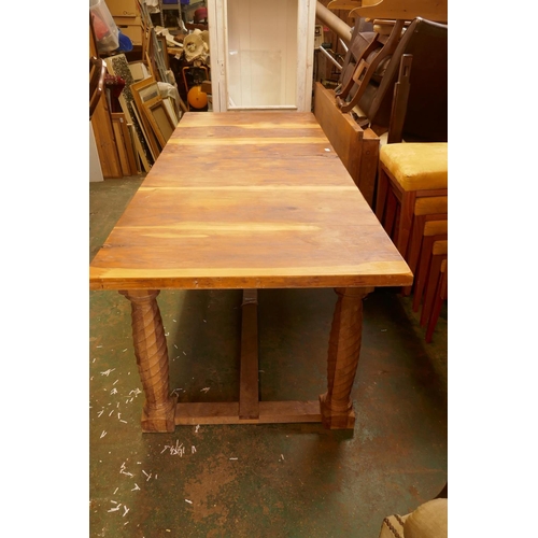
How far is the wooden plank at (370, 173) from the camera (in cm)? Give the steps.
Edges: (372, 130), (366, 200)
Real size ≈ 34.8 cm
Size in the image = √((372 − 366)² + (200 − 130)²) = 70 px
Focal length ≈ 430 px
Depth = focal length × real size ÷ size in the image = 430 × 34.8 ÷ 70 = 213.8 cm
